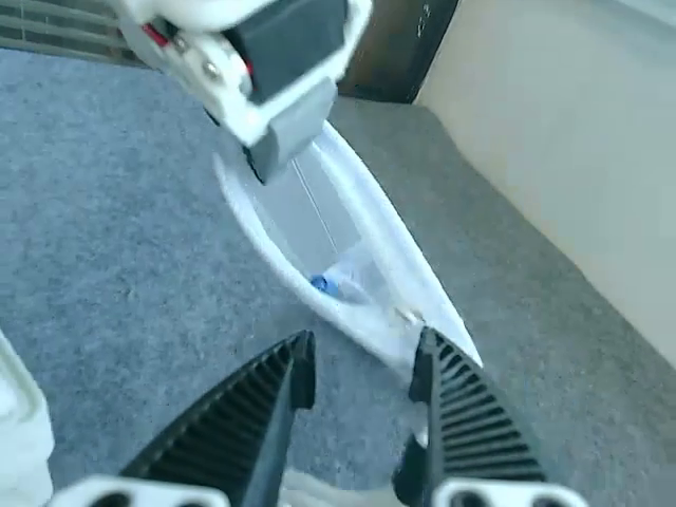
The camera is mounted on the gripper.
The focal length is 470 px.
Give the 3D distance separating the spot at 466,413 and the spot at 93,225.
about 30.6 centimetres
Give the 3D distance separating the spot at 332,484 and the spot at 630,318.
about 37.4 centimetres
Give the 3D distance separating the spot at 590,37 and the spot at 38,85.
about 53.3 centimetres
Quick one: depth of the spot at 38,85?
about 42.1 centimetres
What's the z-distance of the spot at 590,37 from the camera?
about 49.2 centimetres
